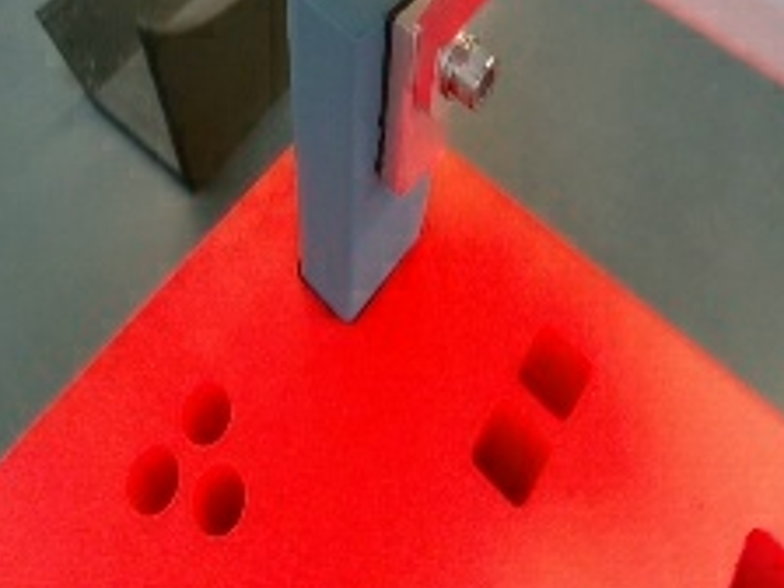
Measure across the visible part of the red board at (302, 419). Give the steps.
Actual span ≈ 21.9 cm
Endpoints: (43, 419), (782, 419)
Span in the image = 782 - 43 = 739 px
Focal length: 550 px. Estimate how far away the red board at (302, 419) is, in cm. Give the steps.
Depth = focal length · actual span / span in the image = 550 · 21.9 / 739 = 16.3 cm
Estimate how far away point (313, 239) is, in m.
0.170
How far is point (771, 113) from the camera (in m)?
0.278
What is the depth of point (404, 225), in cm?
17.9
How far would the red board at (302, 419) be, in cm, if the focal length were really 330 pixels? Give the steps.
Depth = focal length · actual span / span in the image = 330 · 21.9 / 739 = 9.8 cm
